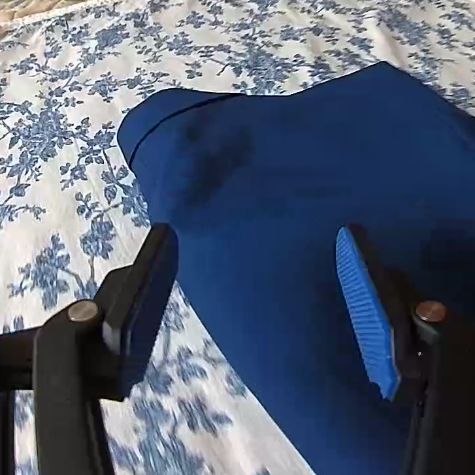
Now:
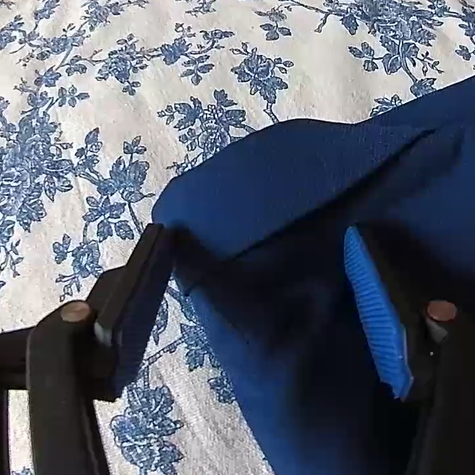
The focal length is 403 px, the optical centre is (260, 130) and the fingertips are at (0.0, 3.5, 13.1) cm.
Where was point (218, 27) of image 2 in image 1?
[161, 70]
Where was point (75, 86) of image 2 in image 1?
[75, 97]
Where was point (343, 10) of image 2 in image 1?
[236, 63]
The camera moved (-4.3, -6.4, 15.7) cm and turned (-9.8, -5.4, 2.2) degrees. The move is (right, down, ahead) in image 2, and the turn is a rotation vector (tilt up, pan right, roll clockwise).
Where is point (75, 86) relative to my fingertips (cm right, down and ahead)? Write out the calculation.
Match in image 1: (75, 97)
Lens distortion: large, but it mostly cancels out here
With the camera's turn undone = (75, 97) rotated by (9.8, 5.4, -2.2) degrees = (113, 35)
Shift in y = 35 - 86 = -51 px
Pixels from centre = 35 - 130 = -95 px
Depth = (focal length * move down - pixels from centre * move ahead) / shift = (403 * (-6.4) - (-95) * 15.7) / (-51) = (-2579.2 - (-1491.5)) / (-51) = -1087.7 / (-51) = 21.3 cm
Right of the camera: about -10.7 cm
Down from the camera: about -2.6 cm
Offset = (right, down, depth) - fingertips = (-10.7, -2.6, 21.3) - (0.0, 3.5, 13.1) = (-10.7, -6.1, 8.2) cm
Between the fingers? no
